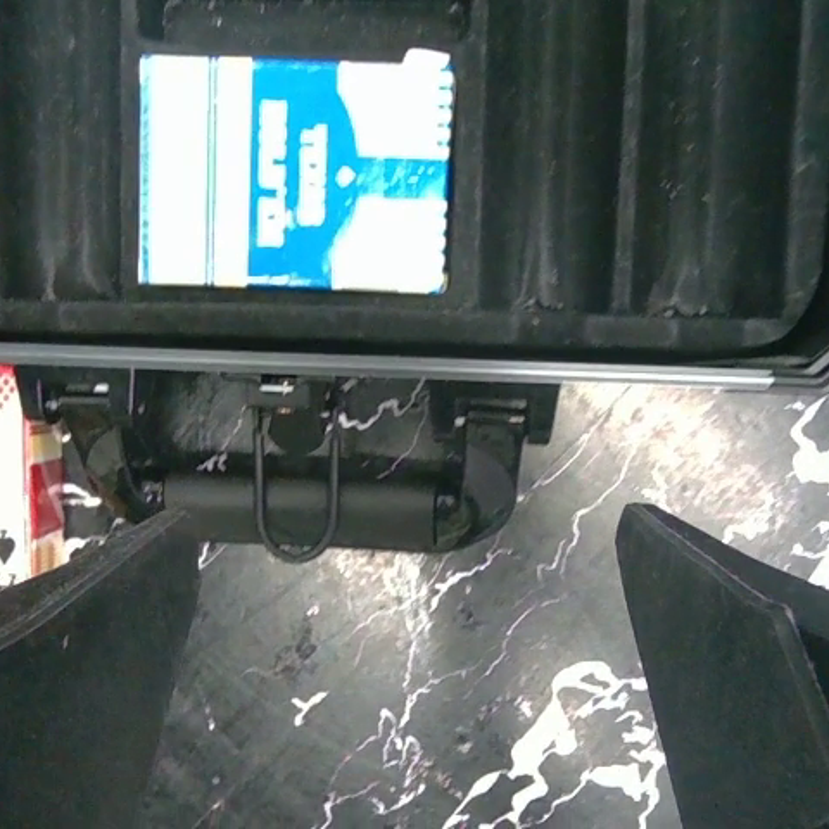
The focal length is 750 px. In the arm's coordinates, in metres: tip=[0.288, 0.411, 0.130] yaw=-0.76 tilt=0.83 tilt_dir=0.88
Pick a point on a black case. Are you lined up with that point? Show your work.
Black case: at (669, 202)
Where the gripper would land if lowered vertically: (432, 463)
Gap right in the image: about 0.074 m
Gap up in the image: about 0.082 m
Image right, in the arm's axes = (cos(yaw), sin(yaw)) = (cos(-0.76), sin(-0.76)) = (0.725, -0.689)
Image up, in the arm's axes = (-sin(yaw), cos(yaw)) = (0.689, 0.725)
Move = gap right * image right + gap up * image up = 0.074 * (0.725, -0.689) + 0.082 * (0.689, 0.725) = (0.110, 0.008) m
New position = tip + move = (0.288, 0.411) + (0.110, 0.008) = (0.398, 0.419) m
Length of the move = sqrt(0.110^2 + 0.008^2) = 0.110 m
Lined up (within 0.02 m)? 0.110 >= 0.02, so no
